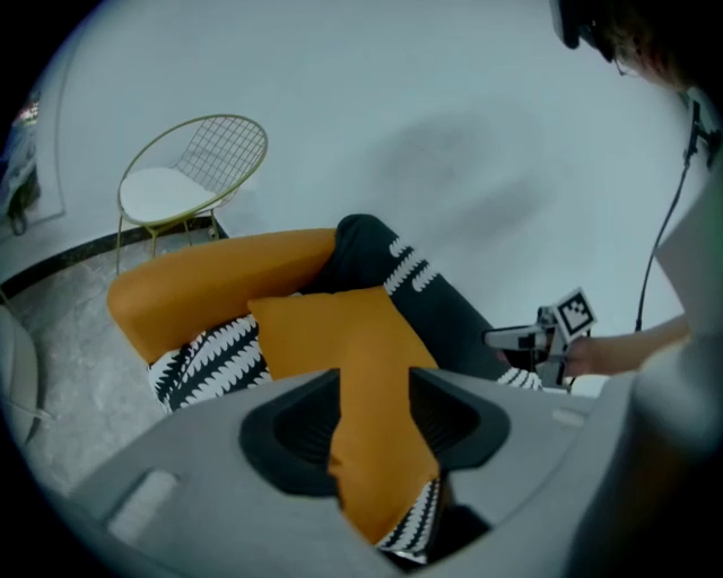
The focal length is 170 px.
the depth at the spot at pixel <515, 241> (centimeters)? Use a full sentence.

From the viewpoint of this photo, the spot at pixel <515, 241> is 45.9 centimeters away.

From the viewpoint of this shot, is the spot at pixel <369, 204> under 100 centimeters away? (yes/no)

Yes

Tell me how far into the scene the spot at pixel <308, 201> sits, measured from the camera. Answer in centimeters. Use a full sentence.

Measured from the camera, the spot at pixel <308, 201> is 65.1 centimeters away.

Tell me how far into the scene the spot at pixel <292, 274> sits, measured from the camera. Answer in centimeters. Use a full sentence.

The spot at pixel <292, 274> lies at roughly 42.8 centimeters from the camera.

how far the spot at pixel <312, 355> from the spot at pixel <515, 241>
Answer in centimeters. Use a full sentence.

Measured point to point, the spot at pixel <312, 355> and the spot at pixel <515, 241> are 69.2 centimeters apart.

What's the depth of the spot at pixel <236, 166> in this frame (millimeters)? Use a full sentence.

The camera is separated from the spot at pixel <236, 166> by 641 millimeters.

